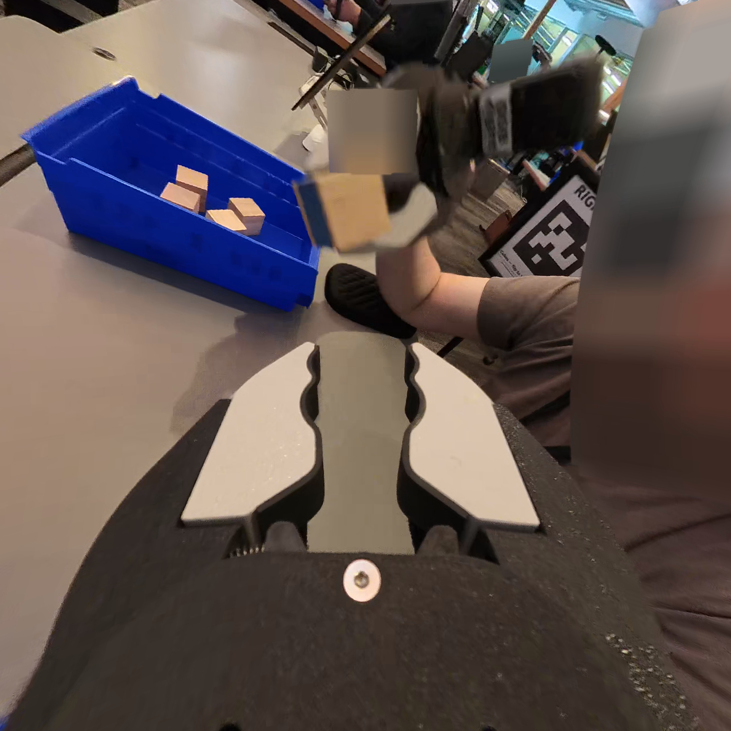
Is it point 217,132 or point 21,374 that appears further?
point 217,132

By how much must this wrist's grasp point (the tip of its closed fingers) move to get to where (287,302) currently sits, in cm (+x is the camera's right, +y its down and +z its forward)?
(-10.8, -8.1, 28.5)

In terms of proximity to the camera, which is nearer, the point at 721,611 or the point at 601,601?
the point at 601,601

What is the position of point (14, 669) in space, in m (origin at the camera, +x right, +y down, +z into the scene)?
(-0.216, 0.187, 0.188)

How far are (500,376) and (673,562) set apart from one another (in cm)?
26.6

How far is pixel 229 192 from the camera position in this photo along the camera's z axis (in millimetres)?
494

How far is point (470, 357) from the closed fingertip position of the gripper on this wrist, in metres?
1.965

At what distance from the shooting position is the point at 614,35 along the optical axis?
454.6cm

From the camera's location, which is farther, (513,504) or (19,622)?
(19,622)

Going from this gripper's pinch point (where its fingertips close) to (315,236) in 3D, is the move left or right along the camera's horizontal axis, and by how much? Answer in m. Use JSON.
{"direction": "left", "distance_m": 0.030}

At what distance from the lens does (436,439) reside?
0.081 metres

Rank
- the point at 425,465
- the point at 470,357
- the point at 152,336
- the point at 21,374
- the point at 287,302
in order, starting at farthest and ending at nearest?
the point at 470,357, the point at 287,302, the point at 152,336, the point at 21,374, the point at 425,465

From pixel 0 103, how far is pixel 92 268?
0.289 m

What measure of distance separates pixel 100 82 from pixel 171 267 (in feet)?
1.380

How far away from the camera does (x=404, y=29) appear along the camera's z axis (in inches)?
59.95

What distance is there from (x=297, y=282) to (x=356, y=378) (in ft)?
0.517

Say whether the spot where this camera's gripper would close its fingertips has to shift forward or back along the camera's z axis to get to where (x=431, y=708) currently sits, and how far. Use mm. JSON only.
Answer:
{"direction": "back", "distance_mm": 107}

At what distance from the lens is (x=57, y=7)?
28.08 inches

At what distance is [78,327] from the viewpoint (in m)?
0.305

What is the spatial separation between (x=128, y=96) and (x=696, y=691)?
0.796 metres

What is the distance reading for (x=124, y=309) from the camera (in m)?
0.337

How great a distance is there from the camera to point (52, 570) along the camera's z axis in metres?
0.216

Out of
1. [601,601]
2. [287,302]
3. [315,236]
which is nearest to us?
[601,601]

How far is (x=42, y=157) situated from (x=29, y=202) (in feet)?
0.347

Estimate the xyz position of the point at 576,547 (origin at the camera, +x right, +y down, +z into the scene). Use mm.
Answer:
(40, 35, 58)

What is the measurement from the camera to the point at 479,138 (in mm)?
239

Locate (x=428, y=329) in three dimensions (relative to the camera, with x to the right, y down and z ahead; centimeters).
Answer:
(11.2, -6.4, 54.8)
